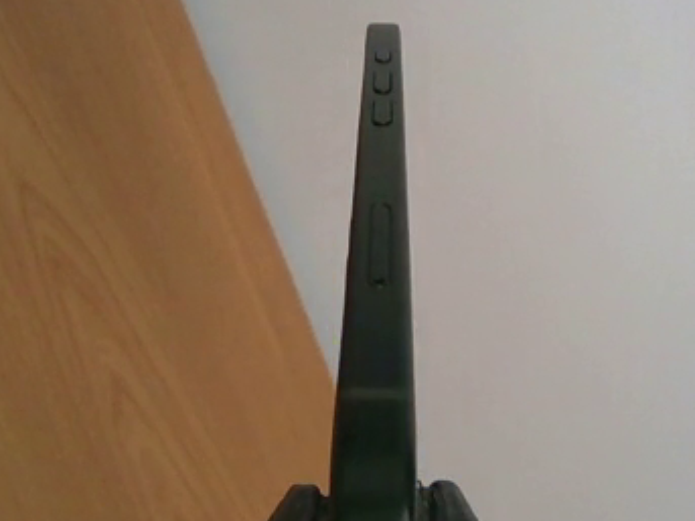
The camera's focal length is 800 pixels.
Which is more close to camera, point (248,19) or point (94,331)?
Point (94,331).

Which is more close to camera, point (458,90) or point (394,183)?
Point (394,183).

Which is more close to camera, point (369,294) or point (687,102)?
Point (369,294).

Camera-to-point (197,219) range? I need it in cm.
46.4 cm.

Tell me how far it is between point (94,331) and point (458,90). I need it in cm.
25.3 cm.

